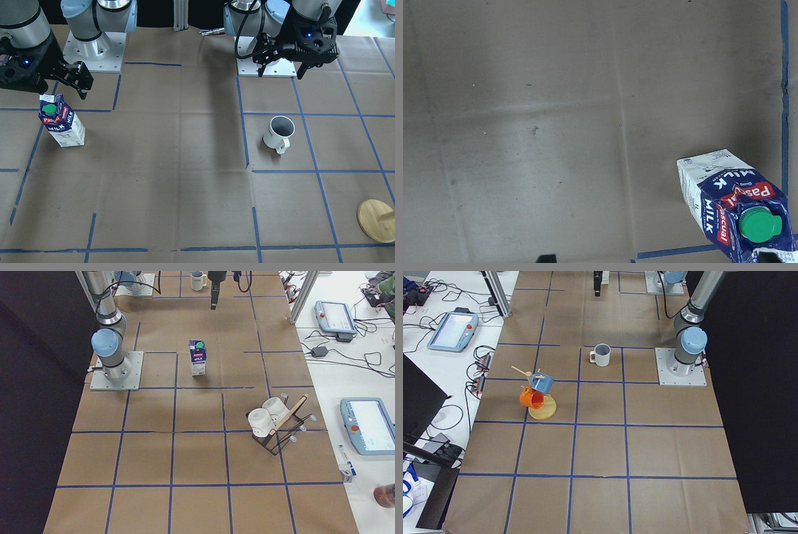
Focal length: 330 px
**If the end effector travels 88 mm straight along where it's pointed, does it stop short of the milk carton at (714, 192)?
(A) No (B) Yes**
B

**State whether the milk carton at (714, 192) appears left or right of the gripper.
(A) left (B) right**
B

